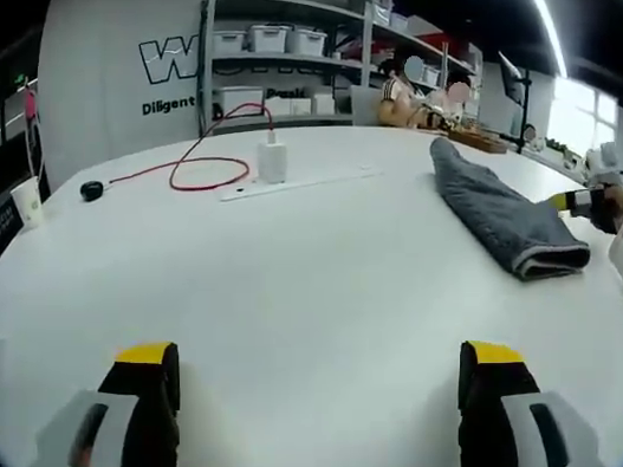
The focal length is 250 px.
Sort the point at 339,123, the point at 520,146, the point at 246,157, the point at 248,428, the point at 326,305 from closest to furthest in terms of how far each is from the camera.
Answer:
the point at 248,428, the point at 326,305, the point at 246,157, the point at 520,146, the point at 339,123

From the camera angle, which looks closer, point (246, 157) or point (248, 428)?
point (248, 428)

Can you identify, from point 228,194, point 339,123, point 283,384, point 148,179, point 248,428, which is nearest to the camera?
point 248,428

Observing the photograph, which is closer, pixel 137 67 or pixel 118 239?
pixel 118 239

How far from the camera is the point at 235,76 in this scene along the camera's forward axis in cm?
206.6

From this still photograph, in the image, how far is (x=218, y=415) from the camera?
3.66 inches

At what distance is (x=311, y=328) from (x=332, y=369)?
0.104 ft

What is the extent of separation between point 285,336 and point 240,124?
215.6cm

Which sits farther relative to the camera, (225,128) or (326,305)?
(225,128)

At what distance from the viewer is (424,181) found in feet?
1.345

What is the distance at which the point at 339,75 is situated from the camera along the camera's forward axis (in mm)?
2596

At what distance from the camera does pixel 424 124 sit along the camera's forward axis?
1233 millimetres

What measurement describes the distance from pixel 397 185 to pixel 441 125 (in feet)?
3.815

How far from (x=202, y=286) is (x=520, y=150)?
224.5cm

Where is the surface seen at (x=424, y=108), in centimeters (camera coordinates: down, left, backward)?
(-72.4, -64.7, -120.6)

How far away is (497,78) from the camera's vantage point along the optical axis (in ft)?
10.753

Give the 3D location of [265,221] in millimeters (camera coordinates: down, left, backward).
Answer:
(-13, 49, -264)

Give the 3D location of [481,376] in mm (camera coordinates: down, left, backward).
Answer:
(51, -61, -63)

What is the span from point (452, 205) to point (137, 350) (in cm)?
36.7

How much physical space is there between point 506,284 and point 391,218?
0.150 meters

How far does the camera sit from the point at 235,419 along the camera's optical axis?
0.093 metres

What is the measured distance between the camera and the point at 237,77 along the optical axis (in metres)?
2.082

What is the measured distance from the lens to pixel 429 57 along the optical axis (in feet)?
8.682
